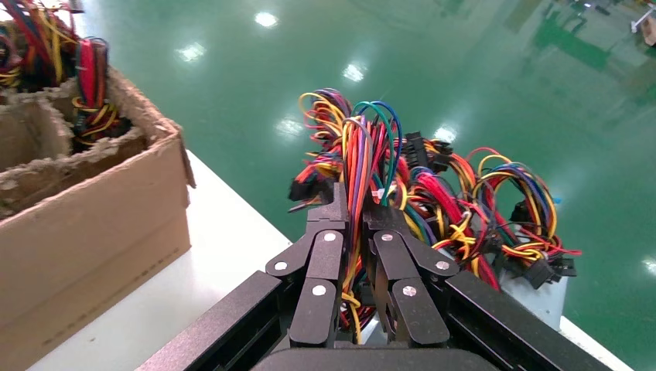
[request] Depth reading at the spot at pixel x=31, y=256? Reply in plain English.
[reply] It's roughly 12.2 in from the lens.
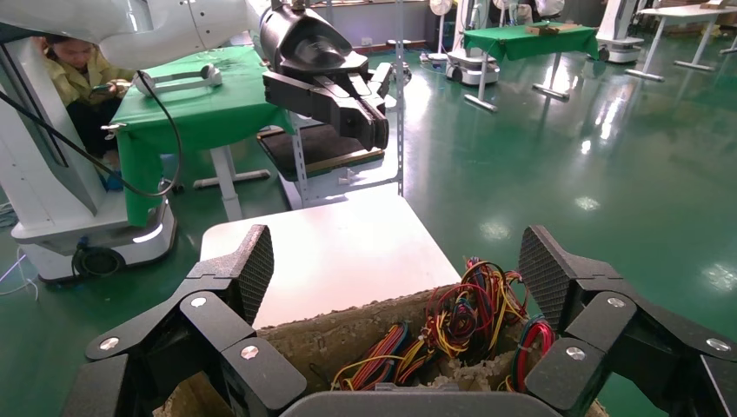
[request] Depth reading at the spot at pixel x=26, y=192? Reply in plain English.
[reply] It's roughly 64.4 in from the lens.
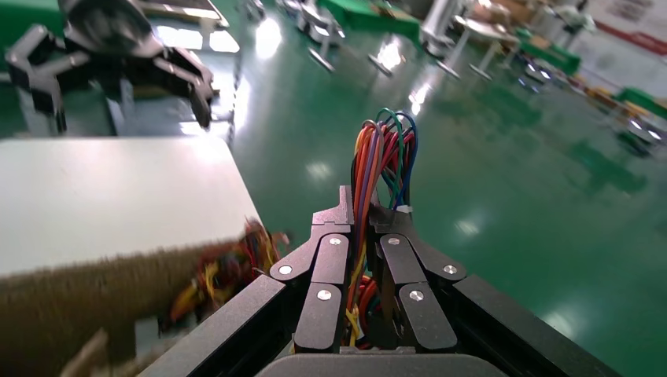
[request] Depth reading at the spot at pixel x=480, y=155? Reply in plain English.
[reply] It's roughly 116.2 in from the lens.
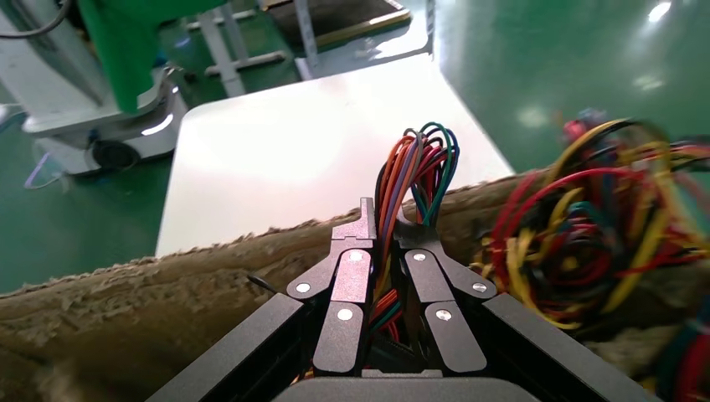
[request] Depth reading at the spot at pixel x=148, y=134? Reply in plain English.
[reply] It's roughly 67.1 in from the lens.
